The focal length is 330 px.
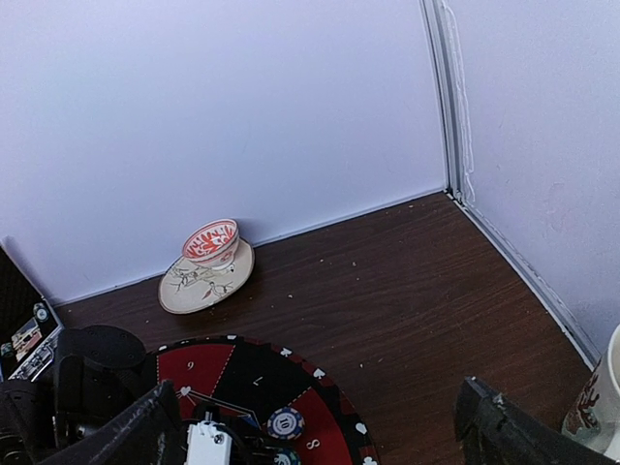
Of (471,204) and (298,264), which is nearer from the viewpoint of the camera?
(298,264)

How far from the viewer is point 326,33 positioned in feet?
1.56

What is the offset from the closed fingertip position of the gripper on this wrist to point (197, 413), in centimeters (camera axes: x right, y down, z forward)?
(-10.6, 10.8, 15.5)

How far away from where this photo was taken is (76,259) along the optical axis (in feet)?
2.06

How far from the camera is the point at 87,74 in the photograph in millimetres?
441

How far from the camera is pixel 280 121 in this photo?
1.790ft

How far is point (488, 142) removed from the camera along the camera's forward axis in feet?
1.59

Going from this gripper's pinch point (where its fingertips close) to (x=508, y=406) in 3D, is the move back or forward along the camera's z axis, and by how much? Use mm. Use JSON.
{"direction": "back", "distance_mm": 23}

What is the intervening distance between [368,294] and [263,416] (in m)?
0.22

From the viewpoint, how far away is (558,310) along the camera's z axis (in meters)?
0.37

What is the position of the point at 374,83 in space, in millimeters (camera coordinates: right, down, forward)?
(104, -254, 529)

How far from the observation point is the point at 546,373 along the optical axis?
27.5 cm

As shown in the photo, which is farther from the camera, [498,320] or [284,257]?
[284,257]

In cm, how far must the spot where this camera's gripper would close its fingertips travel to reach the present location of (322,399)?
28.5

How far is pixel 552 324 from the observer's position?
12.56 inches

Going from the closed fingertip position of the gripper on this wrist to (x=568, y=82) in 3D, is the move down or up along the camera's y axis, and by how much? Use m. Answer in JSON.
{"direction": "up", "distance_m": 0.215}

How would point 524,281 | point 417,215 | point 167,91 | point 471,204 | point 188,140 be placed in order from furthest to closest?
point 471,204 → point 417,215 → point 188,140 → point 167,91 → point 524,281

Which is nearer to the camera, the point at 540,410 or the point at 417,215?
the point at 540,410

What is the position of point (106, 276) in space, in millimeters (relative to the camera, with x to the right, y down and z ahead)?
(-494, 111, 665)

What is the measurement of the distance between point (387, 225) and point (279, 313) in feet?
0.82

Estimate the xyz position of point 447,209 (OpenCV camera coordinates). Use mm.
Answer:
(241, -36, 566)

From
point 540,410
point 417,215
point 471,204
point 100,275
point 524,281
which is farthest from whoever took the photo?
point 100,275

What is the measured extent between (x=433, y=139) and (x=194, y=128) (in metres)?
0.45

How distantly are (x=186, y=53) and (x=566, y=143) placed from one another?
56.6cm

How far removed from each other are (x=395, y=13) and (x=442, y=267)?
42.7 centimetres

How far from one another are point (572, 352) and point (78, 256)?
91.8 cm

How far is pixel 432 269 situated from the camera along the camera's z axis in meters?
0.46
